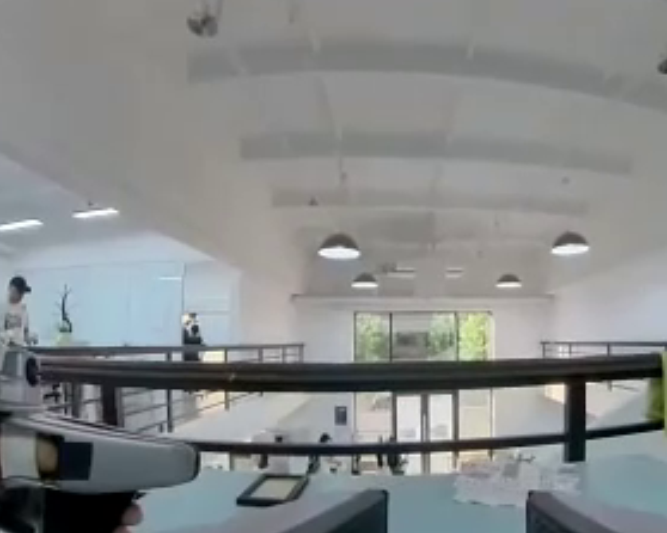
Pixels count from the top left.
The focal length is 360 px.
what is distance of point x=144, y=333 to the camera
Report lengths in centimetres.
Looks like 543.0 centimetres.

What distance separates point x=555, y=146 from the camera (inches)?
Maybe 160.2 inches.

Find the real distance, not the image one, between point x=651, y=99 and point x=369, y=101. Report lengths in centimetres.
That's roughly 314.0 centimetres.

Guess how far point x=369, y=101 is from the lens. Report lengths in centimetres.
It's about 406.3 centimetres away.

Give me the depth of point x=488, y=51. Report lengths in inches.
About 119.3 inches from the camera.

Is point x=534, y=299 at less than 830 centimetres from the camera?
yes

